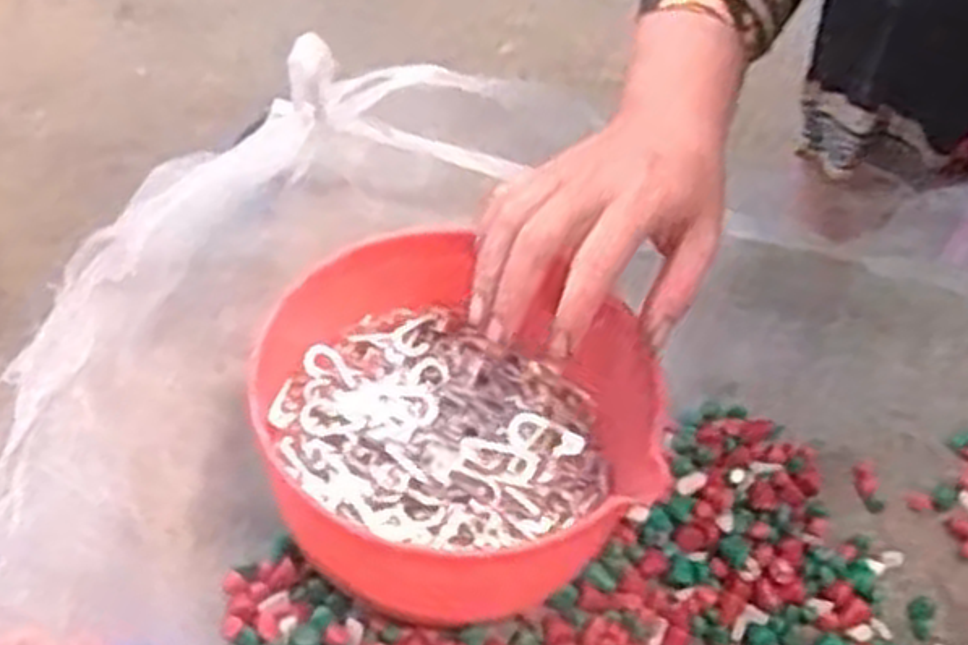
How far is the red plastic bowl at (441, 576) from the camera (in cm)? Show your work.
Edge pixels: (247, 417), (665, 417)
Real size ≈ 20.0 cm
Size in pixels = 665 − 247 = 418 px
Focal length ≈ 1260 px
Depth = focal length × real size / size in pixels = 1260 × 20.0 / 418 = 60.3 cm
